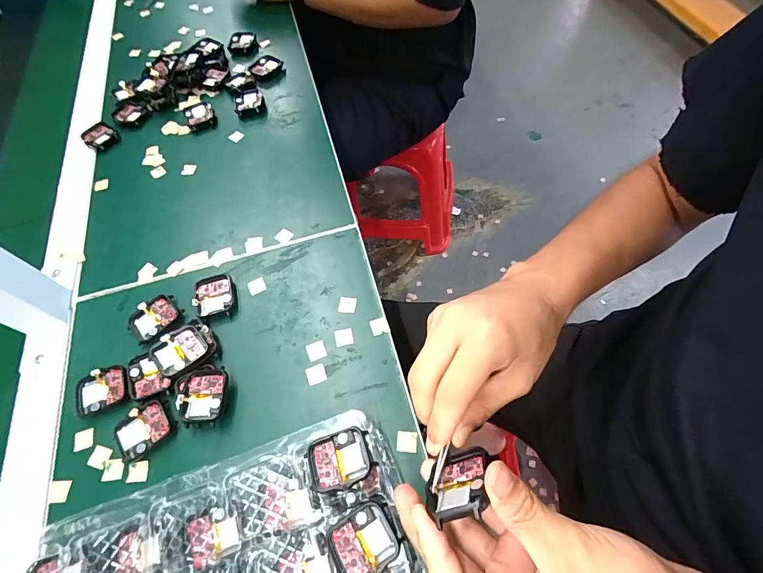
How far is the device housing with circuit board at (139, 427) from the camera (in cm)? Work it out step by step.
Opposite edges: (117, 443), (169, 417)
True span ~ 4.8 cm
Span in the image = sqrt((169 - 117)**2 + (443 - 417)**2) = 58 px
Focal length ~ 400 px
Depth = focal length * true span / span in the image = 400 * 4.8 / 58 = 33.1 cm
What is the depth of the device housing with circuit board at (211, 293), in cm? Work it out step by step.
Opposite edges: (214, 276), (214, 316)
True span ~ 3.9 cm
Span in the image = 316 - 276 = 40 px
Depth = focal length * true span / span in the image = 400 * 3.9 / 40 = 39.0 cm
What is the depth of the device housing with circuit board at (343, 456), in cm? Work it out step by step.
Opposite edges: (309, 470), (369, 450)
True span ~ 4.5 cm
Span in the image = sqrt((369 - 309)**2 + (470 - 450)**2) = 63 px
Depth = focal length * true span / span in the image = 400 * 4.5 / 63 = 28.6 cm
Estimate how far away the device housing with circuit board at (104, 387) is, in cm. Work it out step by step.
Opposite edges: (76, 390), (127, 390)
True span ~ 4.5 cm
Span in the image = 127 - 76 = 51 px
Depth = focal length * true span / span in the image = 400 * 4.5 / 51 = 35.3 cm
